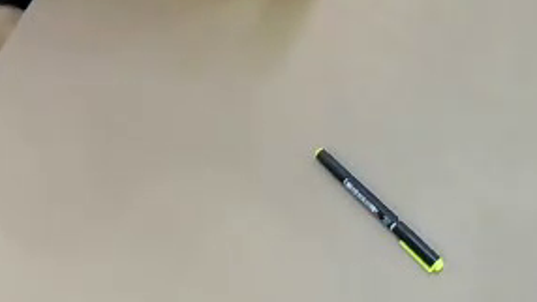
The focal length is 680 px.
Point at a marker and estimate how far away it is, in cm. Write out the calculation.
Location: (357, 190)
Edges: (318, 149), (439, 269)
Apparent span = sqrt((439 - 318)^2 + (269 - 149)^2) = 170 px
Actual span ≈ 13.4 cm
Distance = focal length * actual span / apparent span = 680 * 13.4 / 170 = 53.6 cm
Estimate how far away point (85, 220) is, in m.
0.534
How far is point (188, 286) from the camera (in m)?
0.505
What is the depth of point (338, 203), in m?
0.524
